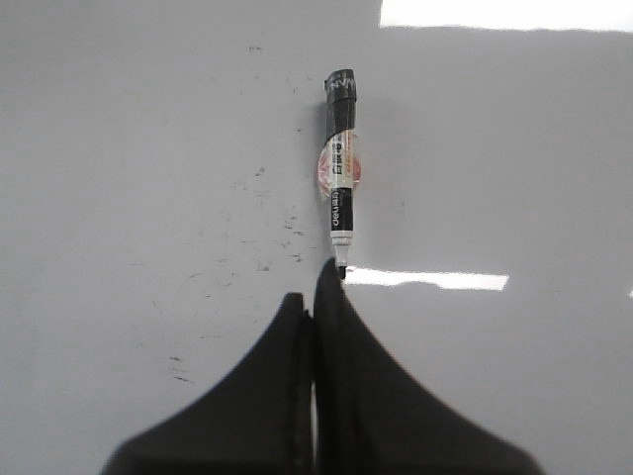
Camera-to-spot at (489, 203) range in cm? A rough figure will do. 34 centimeters
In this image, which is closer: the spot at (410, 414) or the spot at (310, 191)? The spot at (410, 414)
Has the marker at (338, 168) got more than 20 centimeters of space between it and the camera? Yep
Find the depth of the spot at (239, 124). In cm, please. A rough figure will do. 35 centimeters
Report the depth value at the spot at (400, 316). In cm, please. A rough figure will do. 32 centimeters
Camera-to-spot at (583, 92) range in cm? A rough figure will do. 35 centimeters
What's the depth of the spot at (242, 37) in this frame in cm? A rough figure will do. 36 centimeters
